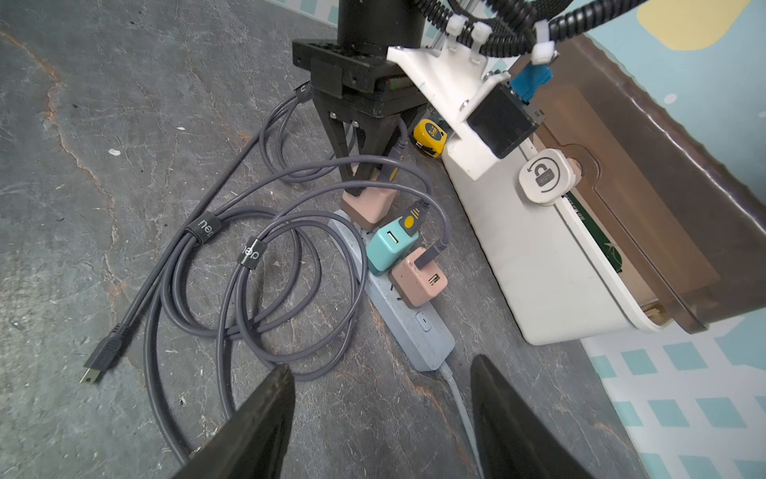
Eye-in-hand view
The correct sideways move for the gripper to line up with the pink charger located at (368, 211) is to the left.
the on-screen vertical direction for getting the pink charger located at (368, 211) to the power strip located at (418, 332) is down
From the jaws, the power strip located at (418, 332) is off to the right as seen in the photo.
